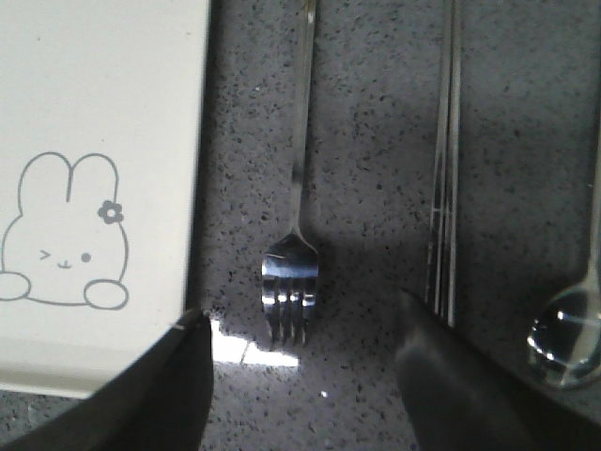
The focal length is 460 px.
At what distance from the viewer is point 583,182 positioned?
0.684ft

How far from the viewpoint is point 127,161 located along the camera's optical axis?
0.715 ft

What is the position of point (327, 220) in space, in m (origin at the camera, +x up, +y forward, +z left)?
(-0.003, 0.212, -0.014)

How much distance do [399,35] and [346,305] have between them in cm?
12.9

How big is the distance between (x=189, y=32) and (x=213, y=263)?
111 millimetres

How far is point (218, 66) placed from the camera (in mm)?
222

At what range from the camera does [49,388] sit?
200 mm

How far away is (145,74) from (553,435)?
0.705ft

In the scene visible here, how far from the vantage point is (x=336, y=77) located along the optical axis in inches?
8.63

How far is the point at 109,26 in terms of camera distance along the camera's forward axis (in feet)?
0.739

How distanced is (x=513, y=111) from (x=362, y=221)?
86mm

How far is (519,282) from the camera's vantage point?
20.6cm

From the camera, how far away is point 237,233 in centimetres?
21.4

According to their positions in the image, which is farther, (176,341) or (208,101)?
(208,101)

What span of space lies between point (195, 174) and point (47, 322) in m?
0.096

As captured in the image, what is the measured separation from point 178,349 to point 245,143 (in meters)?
0.140

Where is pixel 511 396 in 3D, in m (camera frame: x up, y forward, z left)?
(-0.029, 0.073, -0.034)

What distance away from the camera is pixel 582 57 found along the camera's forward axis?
21.4 cm

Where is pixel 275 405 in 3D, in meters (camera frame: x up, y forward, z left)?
(-0.084, 0.206, 0.010)

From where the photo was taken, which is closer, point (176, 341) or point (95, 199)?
point (176, 341)

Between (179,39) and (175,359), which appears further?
(179,39)
